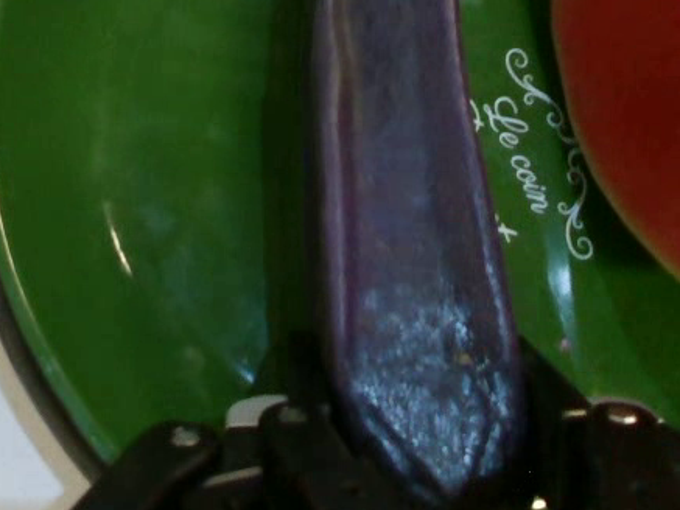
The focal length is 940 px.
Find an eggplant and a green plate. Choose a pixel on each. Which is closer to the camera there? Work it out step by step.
Eggplant: at (408, 209), depth ≈ 16.8 cm
Green plate: at (147, 192), depth ≈ 21.5 cm
Compare the depths: 16.8 < 21.5
Closer: eggplant
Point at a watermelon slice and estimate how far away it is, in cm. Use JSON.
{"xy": [657, 66], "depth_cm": 18.9}
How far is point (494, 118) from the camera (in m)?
0.23
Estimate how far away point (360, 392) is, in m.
0.16
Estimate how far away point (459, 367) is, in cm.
15.7
